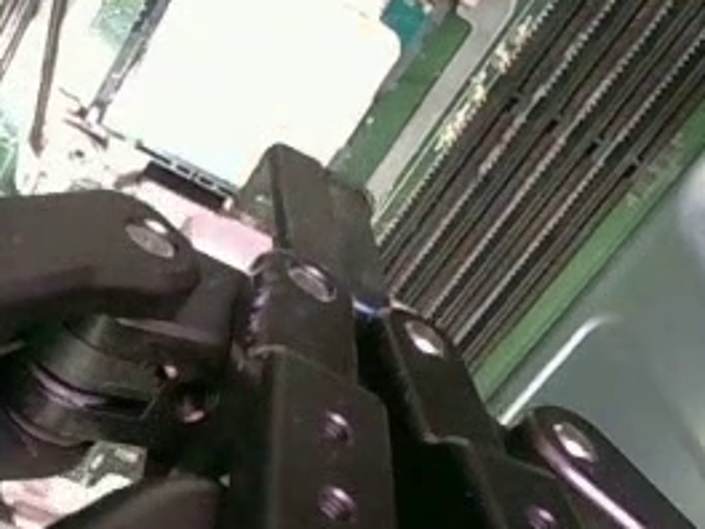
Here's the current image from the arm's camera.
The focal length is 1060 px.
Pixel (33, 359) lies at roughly 10.8 centimeters from the camera.
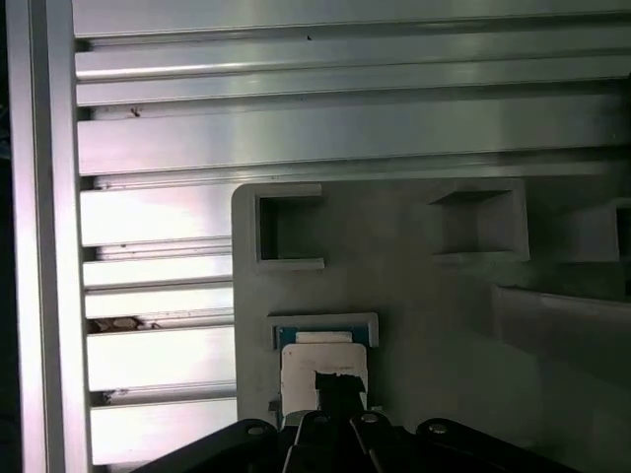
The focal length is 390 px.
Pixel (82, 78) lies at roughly 22.2 centimeters from the camera.
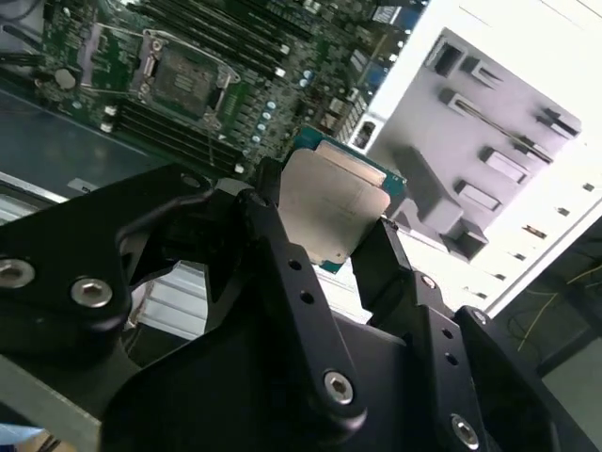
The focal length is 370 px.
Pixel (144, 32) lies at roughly 36.8 centimeters from the camera.
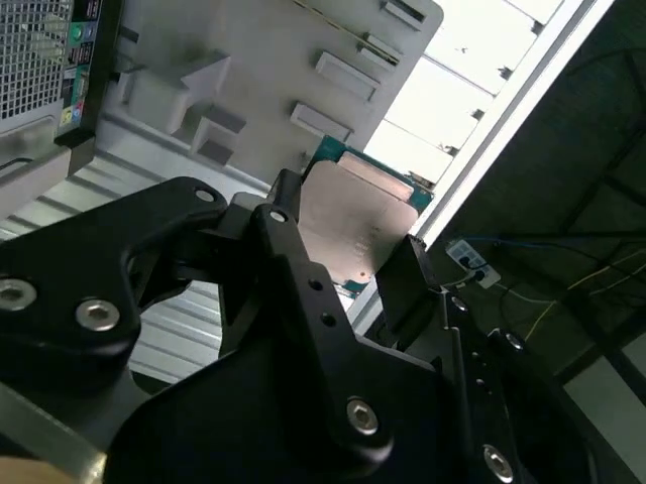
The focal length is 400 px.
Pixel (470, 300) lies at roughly 151.4 centimeters from the camera.
